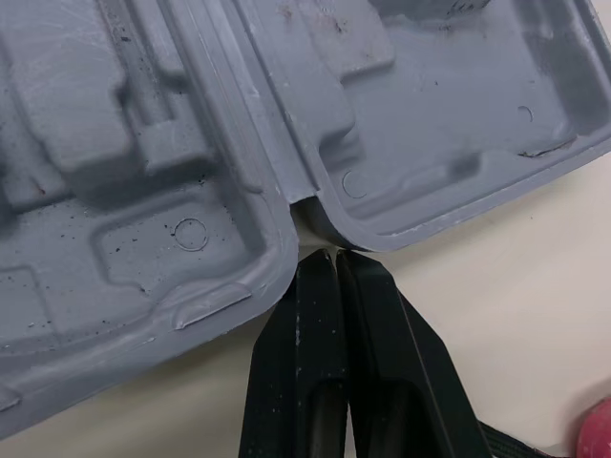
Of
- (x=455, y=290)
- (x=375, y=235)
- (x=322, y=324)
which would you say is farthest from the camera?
(x=455, y=290)

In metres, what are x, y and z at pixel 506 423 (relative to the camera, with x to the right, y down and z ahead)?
(0.063, 0.060, 0.117)

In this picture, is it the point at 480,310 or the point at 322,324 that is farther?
the point at 480,310

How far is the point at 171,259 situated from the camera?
0.084m

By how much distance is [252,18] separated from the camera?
83 mm

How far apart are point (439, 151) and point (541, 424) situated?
0.311ft

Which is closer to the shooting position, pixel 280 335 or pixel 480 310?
pixel 280 335

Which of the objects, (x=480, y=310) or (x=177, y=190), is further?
(x=480, y=310)

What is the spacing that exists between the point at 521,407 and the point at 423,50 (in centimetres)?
11.9

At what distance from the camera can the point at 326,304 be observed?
68 mm

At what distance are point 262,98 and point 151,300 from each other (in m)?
0.049

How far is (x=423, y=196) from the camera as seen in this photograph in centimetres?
10.1

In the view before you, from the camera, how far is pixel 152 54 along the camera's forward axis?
78 millimetres

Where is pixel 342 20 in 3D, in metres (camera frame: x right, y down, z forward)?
(0.010, -0.057, 0.098)

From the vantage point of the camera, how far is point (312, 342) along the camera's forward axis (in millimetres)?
61

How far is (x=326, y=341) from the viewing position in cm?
6.1

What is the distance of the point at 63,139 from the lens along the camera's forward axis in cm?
6.9

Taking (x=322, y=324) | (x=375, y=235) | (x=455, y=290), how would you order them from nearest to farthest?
1. (x=322, y=324)
2. (x=375, y=235)
3. (x=455, y=290)

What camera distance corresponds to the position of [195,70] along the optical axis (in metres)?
0.078

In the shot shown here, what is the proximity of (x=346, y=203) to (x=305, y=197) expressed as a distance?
0.021 metres

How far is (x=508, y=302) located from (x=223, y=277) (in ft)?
0.319

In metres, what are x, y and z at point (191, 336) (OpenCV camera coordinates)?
(-0.021, 0.019, 0.068)

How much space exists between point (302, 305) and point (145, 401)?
1.84 inches
